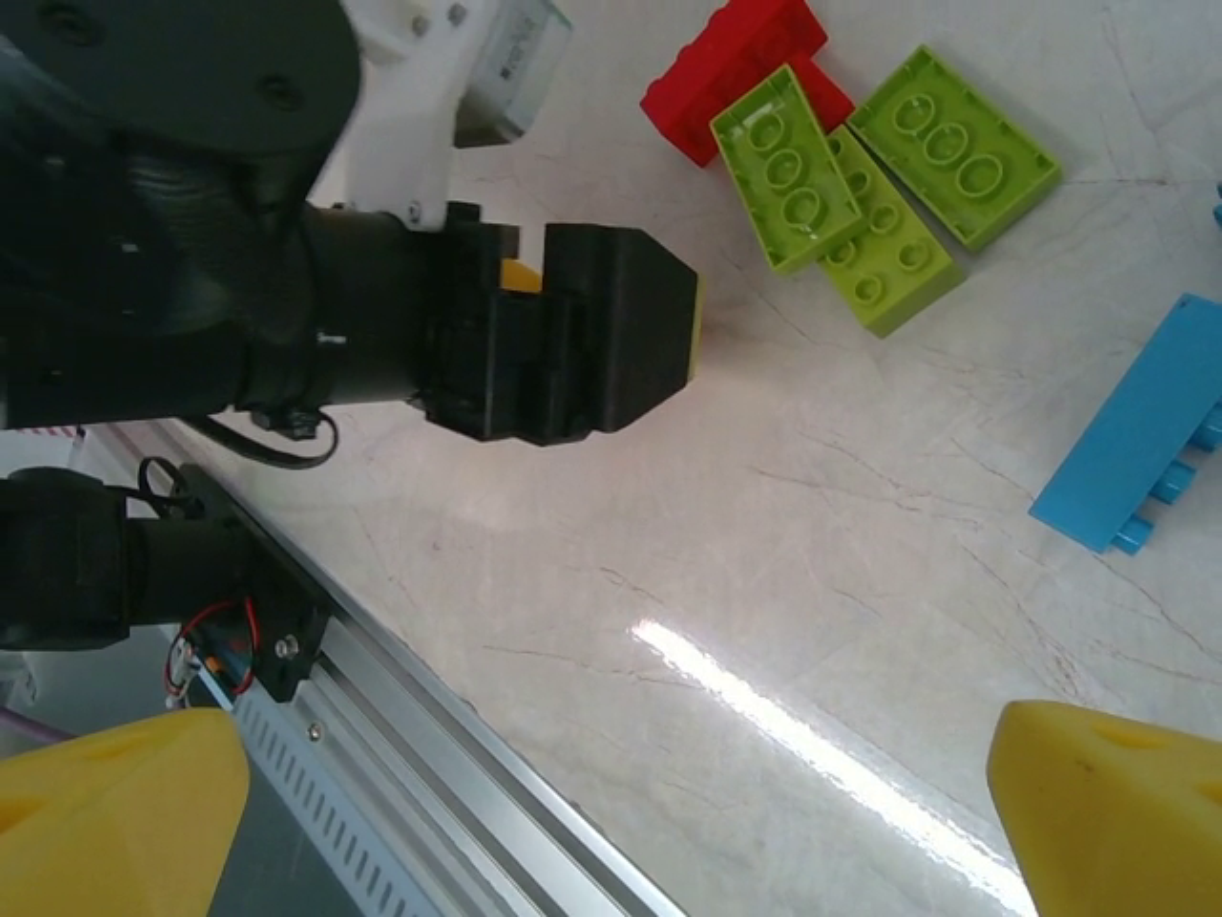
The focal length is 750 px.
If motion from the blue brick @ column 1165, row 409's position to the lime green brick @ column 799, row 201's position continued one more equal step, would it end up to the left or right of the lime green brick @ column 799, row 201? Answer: left
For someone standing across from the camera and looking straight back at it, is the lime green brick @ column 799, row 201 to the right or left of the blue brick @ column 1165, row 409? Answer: right
